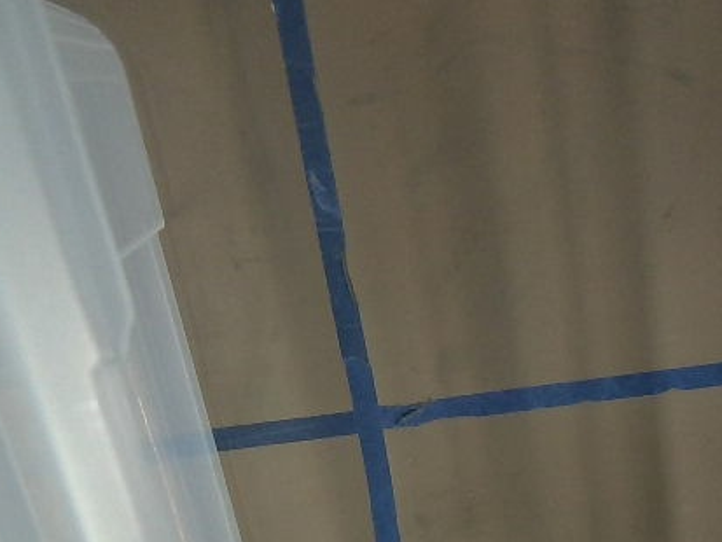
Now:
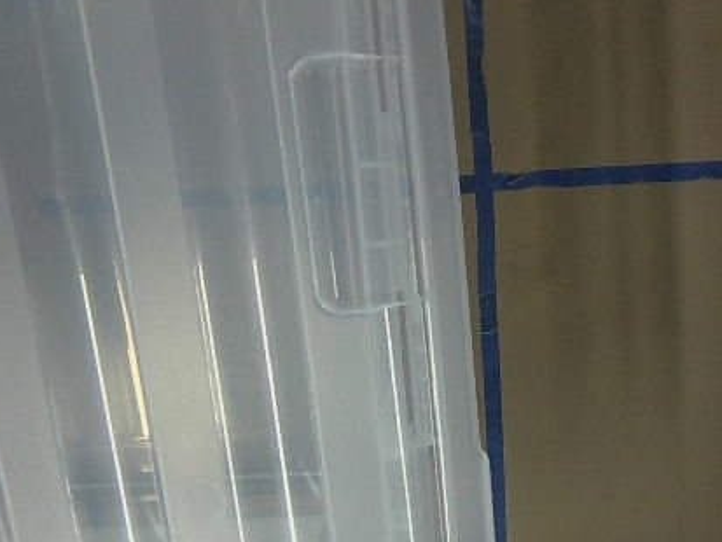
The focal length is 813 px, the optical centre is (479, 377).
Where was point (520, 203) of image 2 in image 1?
[421, 441]
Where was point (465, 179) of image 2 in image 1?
[341, 419]
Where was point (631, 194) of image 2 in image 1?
[575, 418]
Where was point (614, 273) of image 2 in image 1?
[558, 515]
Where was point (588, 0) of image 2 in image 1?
[492, 167]
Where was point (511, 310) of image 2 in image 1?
out of view
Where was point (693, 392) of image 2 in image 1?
out of view
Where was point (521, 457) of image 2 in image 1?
out of view
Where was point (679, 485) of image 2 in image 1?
out of view
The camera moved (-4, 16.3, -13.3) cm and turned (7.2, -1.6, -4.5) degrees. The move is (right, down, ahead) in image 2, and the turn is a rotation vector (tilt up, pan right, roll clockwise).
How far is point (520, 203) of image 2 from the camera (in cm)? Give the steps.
In image 1: (421, 441)
Lens distortion: small
Corrected for the turn = (421, 441) rotated by (-7.2, 1.6, 4.5) degrees = (434, 541)
Parallax in y = 541 - 203 = 338 px
Pixels from centre = 541 - 377 = 164 px
Depth = (focal length * move down - pixels from centre * move ahead) / parallax = (813 * 16.3 - 164 * (-13.3)) / 338 = (13251.9 - (-2181.2)) / 338 = 15433.1 / 338 = 45.7 cm
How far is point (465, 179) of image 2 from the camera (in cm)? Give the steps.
In image 1: (341, 419)
Lens distortion: small
Corrected for the turn = (341, 419) rotated by (-7.2, 1.6, 4.5) degrees = (356, 512)
Parallax in y = 512 - 179 = 333 px
Pixels from centre = 512 - 377 = 135 px
Depth = (focal length * move down - pixels from centre * move ahead) / parallax = (813 * 16.3 - 135 * (-13.3)) / 333 = (13251.9 - (-1795.5)) / 333 = 15047.4 / 333 = 45.2 cm
